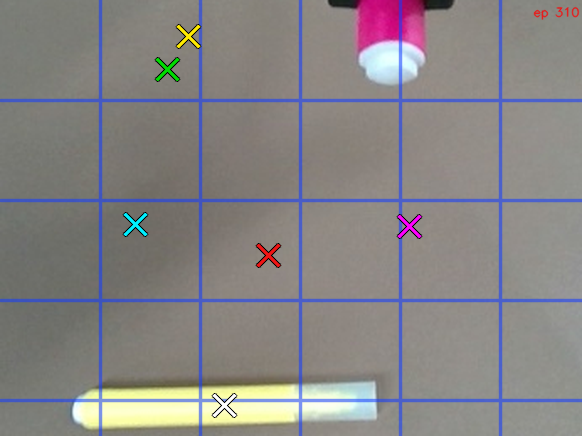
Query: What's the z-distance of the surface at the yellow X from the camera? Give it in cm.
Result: The camera sees the surface at the yellow X at a depth of 33.9 centimetres.
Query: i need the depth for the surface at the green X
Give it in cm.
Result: The depth of the surface at the green X is 33.6 centimetres.
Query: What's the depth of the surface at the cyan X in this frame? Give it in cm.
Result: In this image, the depth of the surface at the cyan X is roughly 31.9 centimetres.
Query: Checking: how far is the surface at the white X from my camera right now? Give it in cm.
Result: The surface at the white X has a depth from the camera of 28.5 centimetres.
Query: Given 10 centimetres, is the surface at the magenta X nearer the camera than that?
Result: no
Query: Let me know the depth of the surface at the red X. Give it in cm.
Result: Relative to the camera, the surface at the red X sits at a depth of 30.5 centimetres.
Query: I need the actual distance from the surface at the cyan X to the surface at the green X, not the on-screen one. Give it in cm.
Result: The surface at the cyan X and the surface at the green X sit about 8.1 centimetres from each other.
